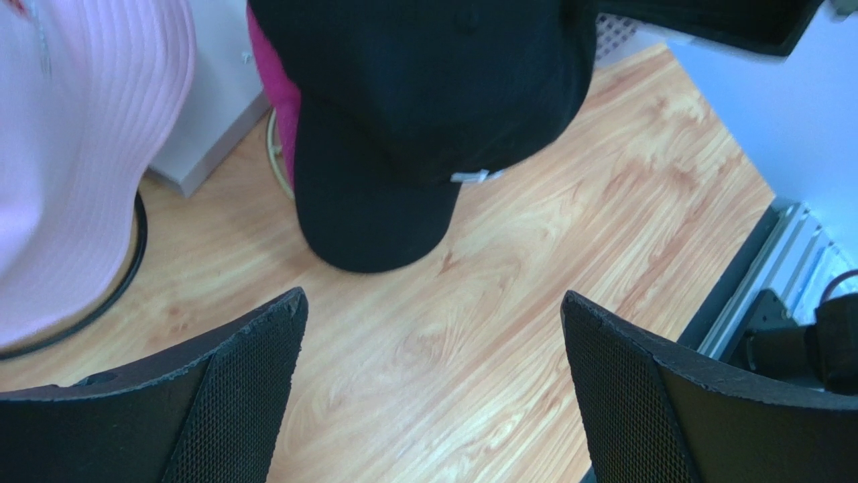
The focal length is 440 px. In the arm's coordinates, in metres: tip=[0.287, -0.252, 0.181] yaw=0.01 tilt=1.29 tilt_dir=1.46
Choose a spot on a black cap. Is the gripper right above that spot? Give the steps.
Black cap: at (442, 82)
Spot straight below the gripper: (335, 361)
Gap right in the image: about -0.004 m
Gap up in the image: about 0.079 m
Image right, in the arm's axes = (cos(yaw), sin(yaw)) = (cos(0.01), sin(0.01)) = (1.000, 0.010)
Image up, in the arm's axes = (-sin(yaw), cos(yaw)) = (-0.010, 1.000)
Move = gap right * image right + gap up * image up = -0.004 * (1.000, 0.010) + 0.079 * (-0.010, 1.000) = (-0.005, 0.079) m
Goal = tip + move = (0.287, -0.252) + (-0.005, 0.079) = (0.282, -0.173) m
Distance to move = sqrt((-0.005)^2 + 0.079^2) = 0.079 m
Lined up (within 0.02 m)? 0.079 >= 0.02, so no
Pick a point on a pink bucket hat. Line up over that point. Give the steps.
Pink bucket hat: at (96, 54)
Spot straight below the gripper: (335, 361)
Gap right in the image: about -0.130 m
Gap up in the image: about 0.094 m
Image right, in the arm's axes = (cos(yaw), sin(yaw)) = (cos(0.01), sin(0.01)) = (1.000, 0.010)
Image up, in the arm's axes = (-sin(yaw), cos(yaw)) = (-0.010, 1.000)
Move = gap right * image right + gap up * image up = -0.130 * (1.000, 0.010) + 0.094 * (-0.010, 1.000) = (-0.131, 0.093) m
Goal = tip + move = (0.287, -0.252) + (-0.131, 0.093) = (0.156, -0.159) m
Distance to move = sqrt((-0.131)^2 + 0.093^2) = 0.161 m
Lined up already (within 0.02 m)? 0.161 >= 0.02, so no
